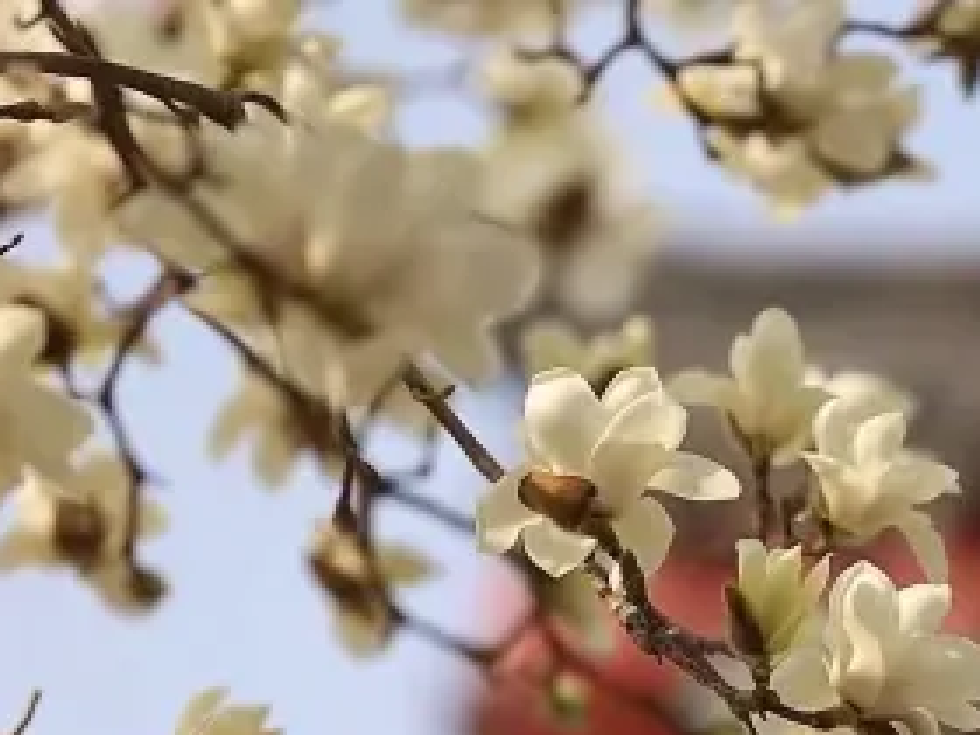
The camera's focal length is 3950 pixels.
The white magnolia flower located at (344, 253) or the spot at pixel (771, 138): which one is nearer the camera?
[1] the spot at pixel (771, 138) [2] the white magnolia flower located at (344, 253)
[2] the white magnolia flower located at (344, 253)
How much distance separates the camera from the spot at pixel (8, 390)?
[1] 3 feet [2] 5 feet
[2] 5 feet
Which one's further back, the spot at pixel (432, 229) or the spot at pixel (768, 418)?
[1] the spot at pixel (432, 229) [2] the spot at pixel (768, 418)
[2] the spot at pixel (768, 418)
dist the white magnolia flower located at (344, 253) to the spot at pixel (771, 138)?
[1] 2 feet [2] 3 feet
[1] 2 feet
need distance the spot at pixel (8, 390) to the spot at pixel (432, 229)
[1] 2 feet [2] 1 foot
[2] 1 foot
